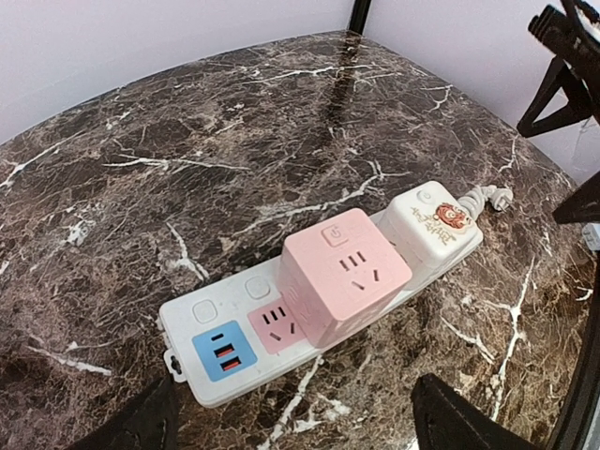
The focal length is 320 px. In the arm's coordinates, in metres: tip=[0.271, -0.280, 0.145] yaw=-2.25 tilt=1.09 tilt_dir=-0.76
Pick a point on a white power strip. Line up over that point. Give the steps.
White power strip: pixel (209, 309)
Where the gripper would land: (270, 421)
Offset right in the picture ≈ -0.046 m
Offset up in the picture ≈ 0.071 m
Picture right, in the arm's axes = (cos(yaw), sin(yaw)) = (cos(-2.25), sin(-2.25)) = (-0.628, -0.778)
Picture up, in the arm's axes = (-sin(yaw), cos(yaw)) = (0.778, -0.628)
Move = offset right × picture right + offset up × picture up = -0.046 × (-0.628, -0.778) + 0.071 × (0.778, -0.628) = (0.084, -0.009) m
New position = tip + move = (0.271, -0.280) + (0.084, -0.009) = (0.355, -0.289) m
Distance to move = √(0.084² + (-0.009)²) = 0.084 m
Already lined up (within 0.02 m)? 0.084 ≥ 0.02, so no
